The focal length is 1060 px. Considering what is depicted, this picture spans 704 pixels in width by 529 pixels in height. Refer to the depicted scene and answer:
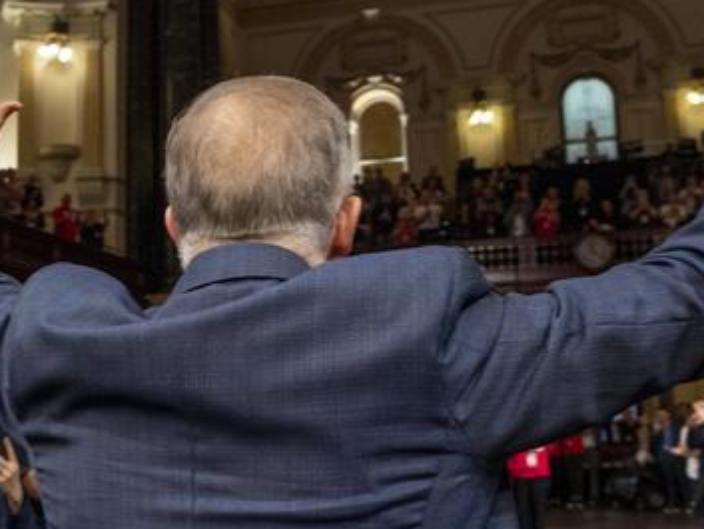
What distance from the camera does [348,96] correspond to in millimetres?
22968

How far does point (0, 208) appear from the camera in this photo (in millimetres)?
14443

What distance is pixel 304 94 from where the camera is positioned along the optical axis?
134 cm

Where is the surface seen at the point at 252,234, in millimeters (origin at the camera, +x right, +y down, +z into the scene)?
(-122, -37, 1292)

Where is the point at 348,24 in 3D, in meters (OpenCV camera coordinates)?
(-0.09, -5.26, 23.16)

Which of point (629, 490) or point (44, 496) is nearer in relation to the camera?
point (44, 496)

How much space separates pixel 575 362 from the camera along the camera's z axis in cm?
116

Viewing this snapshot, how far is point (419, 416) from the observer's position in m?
1.16

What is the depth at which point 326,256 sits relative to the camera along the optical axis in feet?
4.39

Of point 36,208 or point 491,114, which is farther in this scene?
point 491,114

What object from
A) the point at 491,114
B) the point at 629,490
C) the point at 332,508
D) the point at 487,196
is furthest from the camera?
the point at 491,114

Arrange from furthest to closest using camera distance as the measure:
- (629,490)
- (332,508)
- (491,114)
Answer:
(491,114) → (629,490) → (332,508)

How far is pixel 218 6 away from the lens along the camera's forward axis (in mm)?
19554

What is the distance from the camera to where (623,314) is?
116cm

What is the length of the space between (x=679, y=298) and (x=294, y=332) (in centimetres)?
42

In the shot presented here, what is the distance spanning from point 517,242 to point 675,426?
3.99 m

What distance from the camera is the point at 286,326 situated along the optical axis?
1.15 meters

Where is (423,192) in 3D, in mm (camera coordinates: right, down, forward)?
(1275, -1282, 18894)

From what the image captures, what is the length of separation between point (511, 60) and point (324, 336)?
71.6 ft

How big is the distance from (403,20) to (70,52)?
25.9ft

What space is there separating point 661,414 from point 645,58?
8763 millimetres

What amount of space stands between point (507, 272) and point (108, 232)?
21.7 ft

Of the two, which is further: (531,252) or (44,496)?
(531,252)
